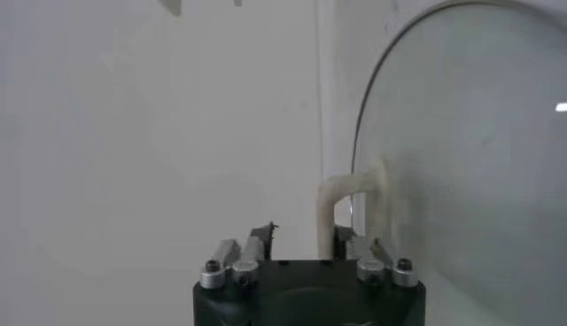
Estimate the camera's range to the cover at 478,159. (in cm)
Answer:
Its depth is about 14.8 cm.
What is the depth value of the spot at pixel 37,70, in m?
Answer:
0.468 m or so.
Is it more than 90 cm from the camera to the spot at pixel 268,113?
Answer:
nope
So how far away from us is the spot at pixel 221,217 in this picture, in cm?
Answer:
That's 52.5 cm.
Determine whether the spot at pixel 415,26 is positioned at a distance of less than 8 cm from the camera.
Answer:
nope
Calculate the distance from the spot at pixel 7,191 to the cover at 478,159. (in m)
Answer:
approx 0.652 m
